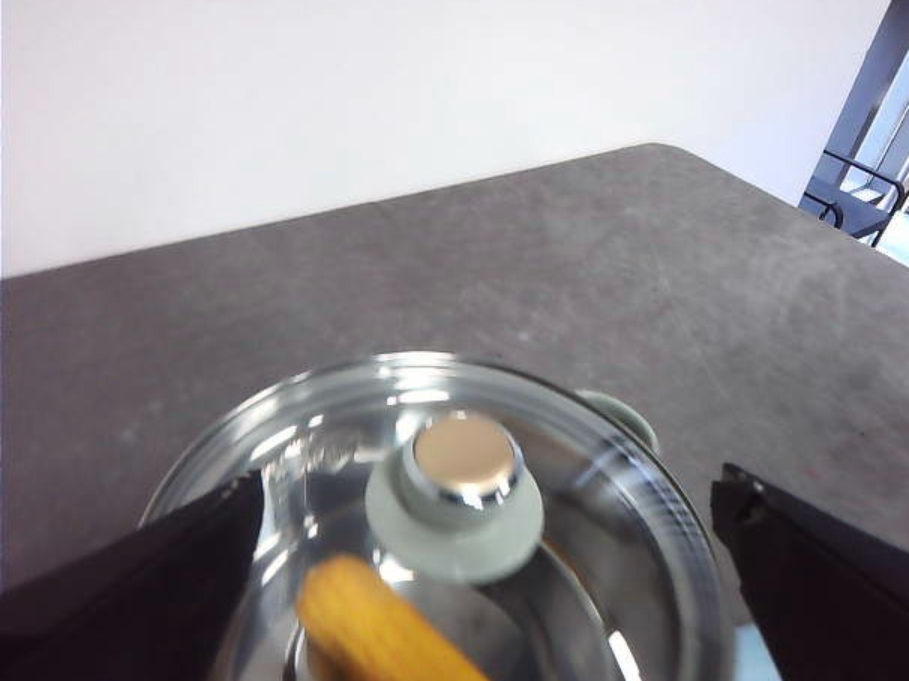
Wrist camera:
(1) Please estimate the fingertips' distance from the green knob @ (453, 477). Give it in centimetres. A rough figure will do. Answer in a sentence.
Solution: It's 12 cm.
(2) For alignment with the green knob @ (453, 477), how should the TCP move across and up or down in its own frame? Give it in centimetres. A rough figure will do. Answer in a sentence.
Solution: It's 1 cm left and 6 cm down in the gripper's frame.
